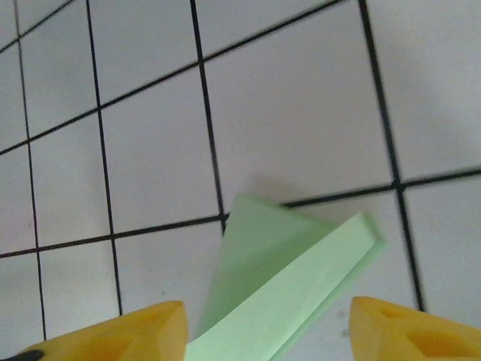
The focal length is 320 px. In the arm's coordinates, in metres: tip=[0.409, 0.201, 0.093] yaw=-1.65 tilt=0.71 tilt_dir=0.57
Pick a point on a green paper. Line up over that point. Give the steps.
Green paper: at (287, 263)
Going straight down, the gripper lands at: (337, 276)
Error right in the picture: about -0.027 m
Error up in the picture: about 0.005 m
Picture right, in the arm's axes = (cos(yaw), sin(yaw)) = (cos(-1.65), sin(-1.65)) = (-0.079, -0.997)
Picture up, in the arm's axes = (-sin(yaw), cos(yaw)) = (0.997, -0.079)
Move = error right * picture right + error up * picture up = -0.027 * (-0.079, -0.997) + 0.005 * (0.997, -0.079) = (0.007, 0.027) m
Target = tip + move = (0.409, 0.201) + (0.007, 0.027) = (0.416, 0.228) m
Distance to move = sqrt(0.007^2 + 0.027^2) = 0.028 m
Lined up to begin with (within 0.02 m)? 0.028 >= 0.02, so no
